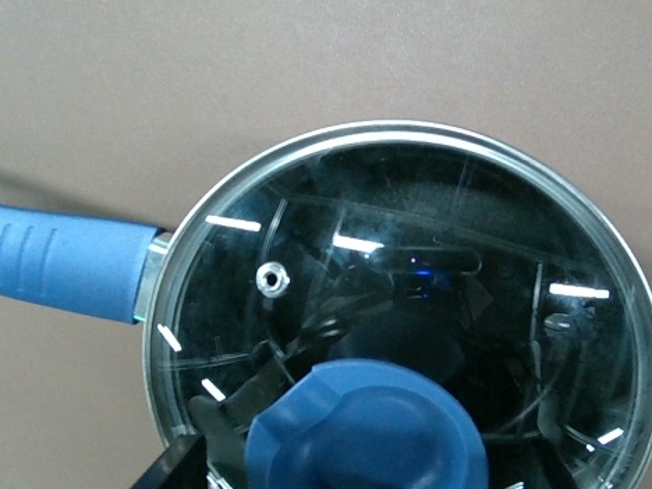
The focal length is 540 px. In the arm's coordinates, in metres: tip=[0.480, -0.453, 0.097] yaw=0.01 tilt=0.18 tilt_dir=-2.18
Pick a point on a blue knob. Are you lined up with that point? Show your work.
Blue knob: at (367, 460)
Going straight down, the gripper lands at: (367, 448)
Error right in the picture ≈ 0.005 m
Error up in the picture ≈ 0.014 m, after correcting for the viewing angle (in raw pixels, the point is below the landing spot)
Picture right, in the arm's axes = (cos(yaw), sin(yaw)) = (cos(0.01), sin(0.01)) = (1.000, 0.010)
Picture up, in the arm's axes = (-sin(yaw), cos(yaw)) = (-0.010, 1.000)
Move = error right * picture right + error up * picture up = 0.005 * (1.000, 0.010) + 0.014 * (-0.010, 1.000) = (0.005, 0.014) m
Goal = tip + move = (0.480, -0.453) + (0.005, 0.014) = (0.485, -0.439) m
Length of the move = sqrt(0.005^2 + 0.014^2) = 0.015 m
Lined up (within 0.02 m)? 0.015 < 0.02, so yes
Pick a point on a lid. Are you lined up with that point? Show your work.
Lid: at (417, 245)
Going straight down, the gripper lands at: (367, 448)
Error right in the picture ≈ 0.014 m
Error up in the picture ≈ 0.057 m
Picture right, in the arm's axes = (cos(yaw), sin(yaw)) = (cos(0.01), sin(0.01)) = (1.000, 0.010)
Picture up, in the arm's axes = (-sin(yaw), cos(yaw)) = (-0.010, 1.000)
Move = error right * picture right + error up * picture up = 0.014 * (1.000, 0.010) + 0.057 * (-0.010, 1.000) = (0.013, 0.057) m
Goal = tip + move = (0.480, -0.453) + (0.013, 0.057) = (0.493, -0.396) m
Length of the move = sqrt(0.013^2 + 0.057^2) = 0.058 m
Lined up (within 0.02 m)? 0.058 >= 0.02, so no
